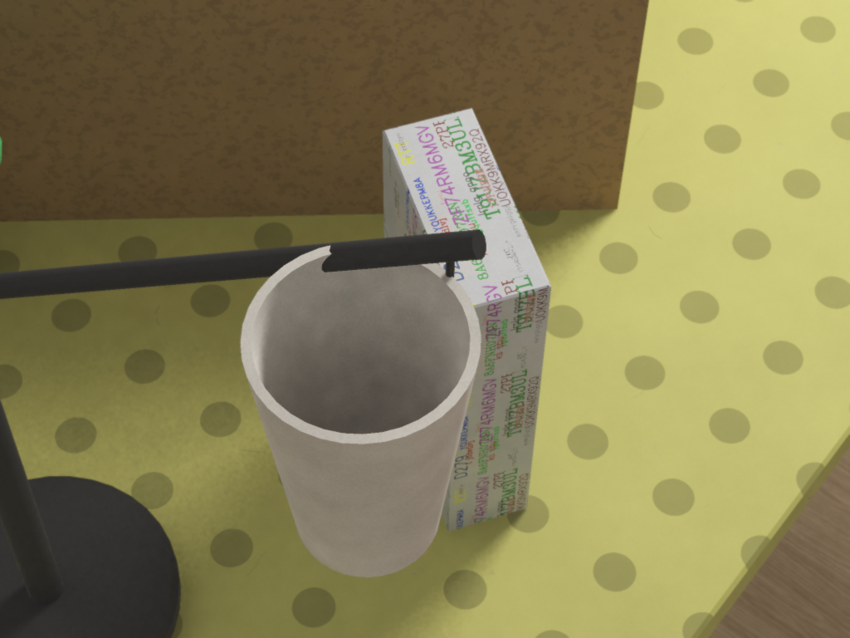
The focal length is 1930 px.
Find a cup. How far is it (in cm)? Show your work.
Pixel: (362, 384)
Edges: (249, 384), (460, 435)
Size in pixels = sqrt((460 - 249)^2 + (435 - 384)^2) = 217 px
Actual size: about 6.3 cm
Distance = focal length * actual size / size in pixels = 1930 * 6.3 / 217 = 56.0 cm
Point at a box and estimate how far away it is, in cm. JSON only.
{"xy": [502, 291], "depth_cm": 70.4}
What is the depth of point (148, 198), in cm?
92.3
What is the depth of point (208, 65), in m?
0.844
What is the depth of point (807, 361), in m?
0.894
